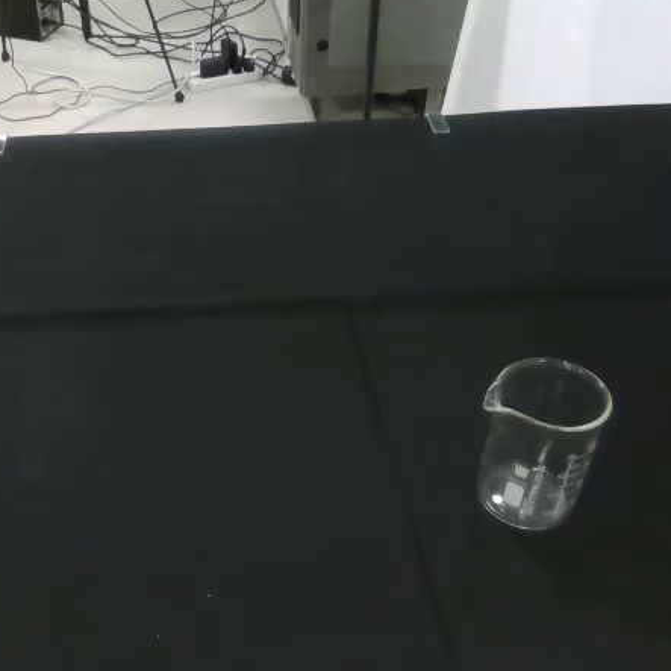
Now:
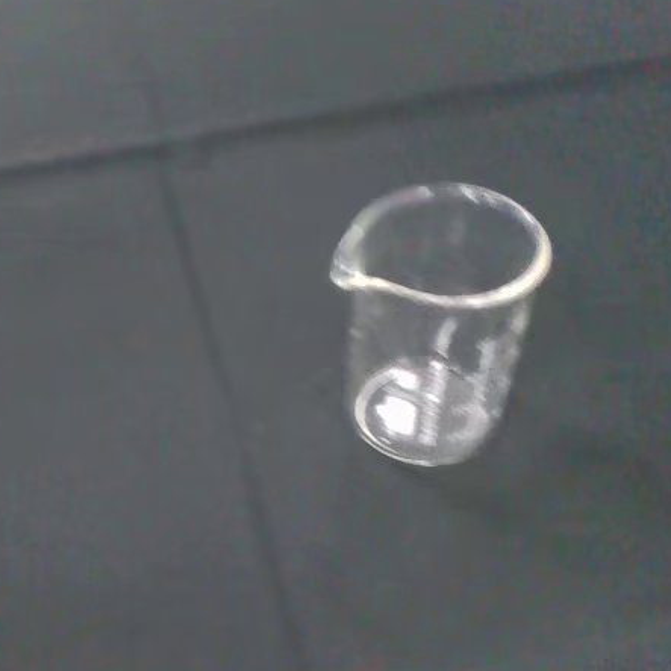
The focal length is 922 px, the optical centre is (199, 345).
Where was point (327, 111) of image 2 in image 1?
[467, 290]
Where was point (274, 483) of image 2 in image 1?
[428, 528]
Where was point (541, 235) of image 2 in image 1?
[608, 396]
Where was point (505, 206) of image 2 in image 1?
[588, 376]
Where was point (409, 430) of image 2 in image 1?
[518, 505]
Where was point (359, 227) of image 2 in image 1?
[501, 377]
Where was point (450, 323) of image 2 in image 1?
[551, 441]
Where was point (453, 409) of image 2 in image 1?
[548, 495]
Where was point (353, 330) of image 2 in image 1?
[489, 439]
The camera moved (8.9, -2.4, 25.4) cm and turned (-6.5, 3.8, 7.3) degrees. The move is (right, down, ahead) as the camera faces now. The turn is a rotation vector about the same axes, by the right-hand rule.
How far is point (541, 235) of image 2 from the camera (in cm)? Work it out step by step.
Match in image 1: (608, 396)
Lens distortion: small
Corrected for the turn = (608, 396) rotated by (6.5, -3.8, -7.3) degrees = (535, 244)
Parallax in y = 244 - 235 = 9 px, too small to triangulate
Depth by eye ≈ 33.5 cm
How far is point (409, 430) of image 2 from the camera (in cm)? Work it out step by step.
Match in image 1: (518, 505)
Lens distortion: small
Corrected for the turn = (518, 505) rotated by (6.5, -3.8, -7.3) degrees = (459, 360)
Parallax in y = 360 - 430 = -70 px
Pixels from centre = 360 - 345 = 15 px
Depth = (focal length · move down - pixels from centre · move ahead) / parallax = (922 · (-2.4) - 15 · 25.4) / (-70) = (-2212.8 - 381) / (-70) = -2593.8 / (-70) = 37.1 cm
